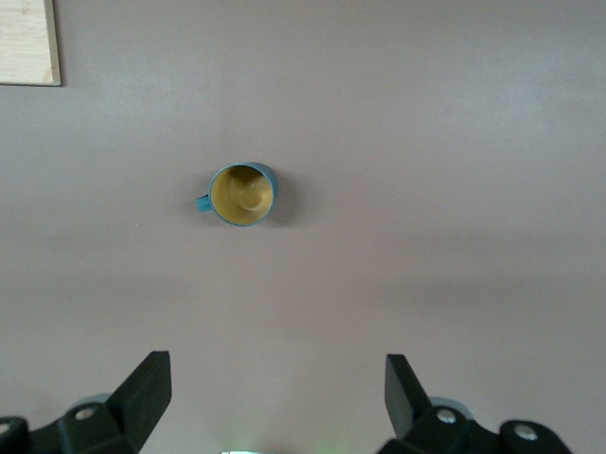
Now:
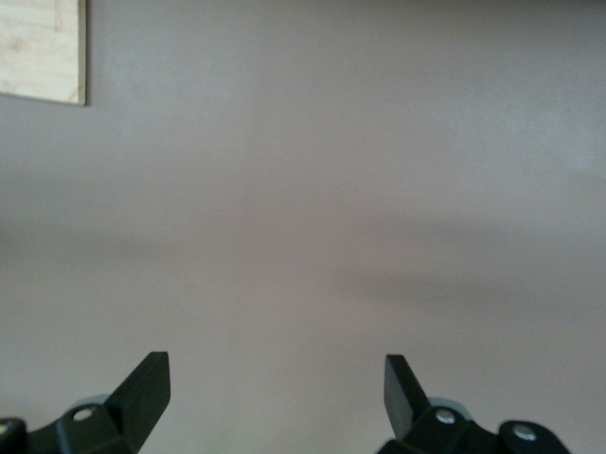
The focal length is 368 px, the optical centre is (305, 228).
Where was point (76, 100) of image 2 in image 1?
[51, 81]
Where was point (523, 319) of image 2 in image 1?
[520, 258]
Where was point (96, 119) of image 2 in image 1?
[72, 98]
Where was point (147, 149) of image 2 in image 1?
[124, 123]
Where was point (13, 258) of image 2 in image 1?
[7, 246]
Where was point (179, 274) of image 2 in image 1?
[168, 245]
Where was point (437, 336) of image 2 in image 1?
[434, 284]
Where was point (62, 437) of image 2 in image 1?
on the gripper
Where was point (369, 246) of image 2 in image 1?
[353, 197]
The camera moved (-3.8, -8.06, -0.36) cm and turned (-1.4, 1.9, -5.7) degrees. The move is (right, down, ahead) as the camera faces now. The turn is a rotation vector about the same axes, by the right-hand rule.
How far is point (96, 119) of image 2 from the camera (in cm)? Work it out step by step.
Match in image 1: (72, 98)
Lens distortion: small
Without the rotation = (72, 98) rotated by (1.4, -1.9, 5.7) degrees = (67, 61)
Parallax in y = 61 − 119 = -58 px
Pixels from centre = 61 − 228 = -167 px
Depth = (focal length × move down − pixels from centre × move ahead) ÷ parallax = (368 × (-8.06) − (-167) × (-0.36)) ÷ (-58) = (-2966.08 − 60.12) ÷ (-58) = -3026.2 ÷ (-58) = 52.2 cm
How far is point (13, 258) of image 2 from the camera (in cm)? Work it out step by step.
Match in image 1: (7, 246)
Lens distortion: small
Without the rotation = (7, 246) rotated by (1.4, -1.9, 5.7) degrees = (-14, 206)
Parallax in y = 206 − 258 = -52 px
Pixels from centre = 206 − 228 = -22 px
Depth = (focal length × move down − pixels from centre × move ahead) ÷ parallax = (368 × (-8.06) − (-22) × (-0.36)) ÷ (-52) = (-2966.08 − 7.92) ÷ (-52) = -2974 ÷ (-52) = 57.2 cm
